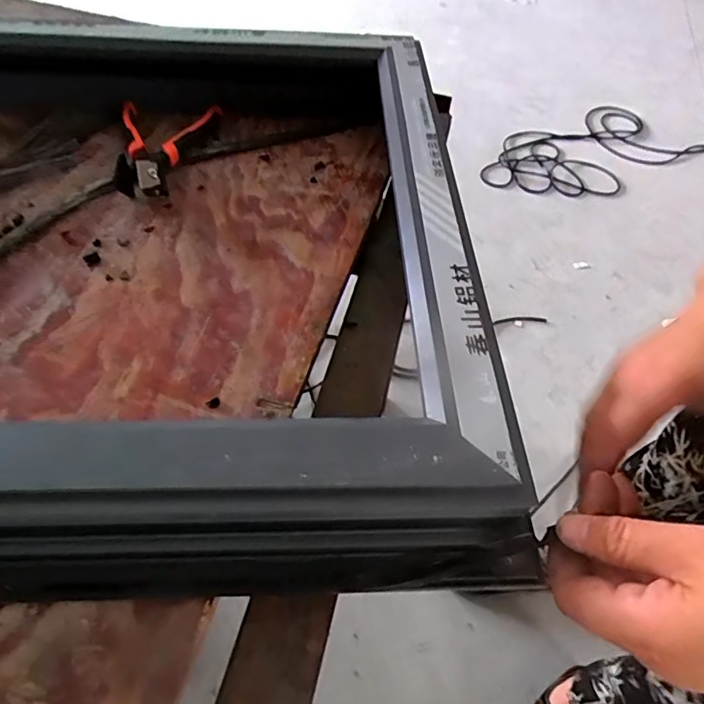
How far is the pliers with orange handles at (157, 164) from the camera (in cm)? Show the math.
Endpoints: (121, 116), (223, 116)
True size ~ 10.1 cm
Apparent size = 223 - 121 = 102 px
Focal length ~ 510 px
Distance = focal length * true size / apparent size = 510 * 10.1 / 102 = 50.5 cm
